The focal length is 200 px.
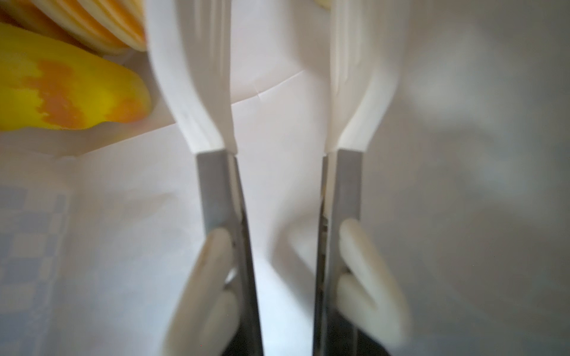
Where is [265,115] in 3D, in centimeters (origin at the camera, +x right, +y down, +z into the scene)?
(-1.6, -3.7, 14.4)

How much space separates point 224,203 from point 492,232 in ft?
0.515

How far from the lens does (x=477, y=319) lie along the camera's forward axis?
13.2cm

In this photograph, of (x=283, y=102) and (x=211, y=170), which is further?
(x=283, y=102)

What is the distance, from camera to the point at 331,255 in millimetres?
66

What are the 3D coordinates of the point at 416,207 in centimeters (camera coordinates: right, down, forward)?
(8.4, 2.2, 13.0)

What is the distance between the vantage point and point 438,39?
0.111 m

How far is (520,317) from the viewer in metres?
0.125

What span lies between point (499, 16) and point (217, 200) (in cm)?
16.1

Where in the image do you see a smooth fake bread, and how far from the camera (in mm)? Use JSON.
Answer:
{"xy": [61, 92], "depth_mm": 117}

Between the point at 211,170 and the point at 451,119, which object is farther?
the point at 451,119

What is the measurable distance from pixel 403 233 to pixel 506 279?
6.3 cm

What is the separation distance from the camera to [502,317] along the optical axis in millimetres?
128

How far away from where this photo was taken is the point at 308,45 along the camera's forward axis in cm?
12.9

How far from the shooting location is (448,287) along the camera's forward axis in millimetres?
134

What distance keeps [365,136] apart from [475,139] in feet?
0.314

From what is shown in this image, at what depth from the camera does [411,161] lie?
0.126m
